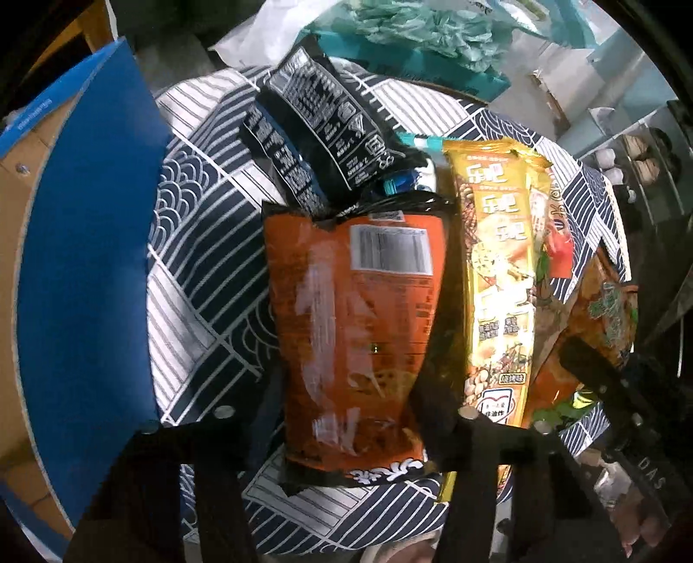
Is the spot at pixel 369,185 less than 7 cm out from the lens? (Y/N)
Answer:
N
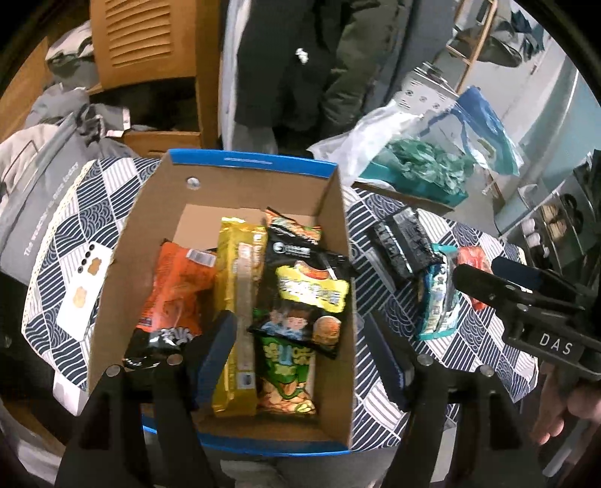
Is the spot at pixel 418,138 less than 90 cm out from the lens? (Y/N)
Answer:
Y
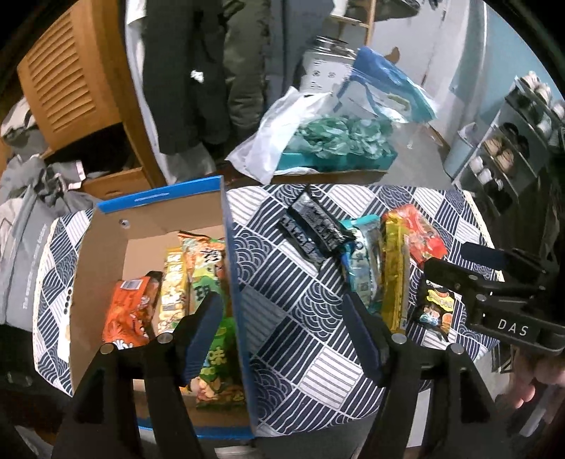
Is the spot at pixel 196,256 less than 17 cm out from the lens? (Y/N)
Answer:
N
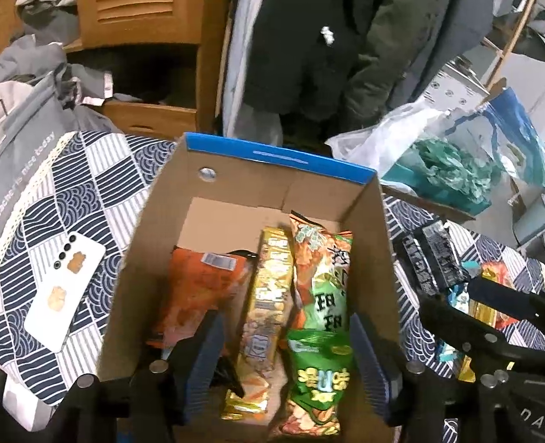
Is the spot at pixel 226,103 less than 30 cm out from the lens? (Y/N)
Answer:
N
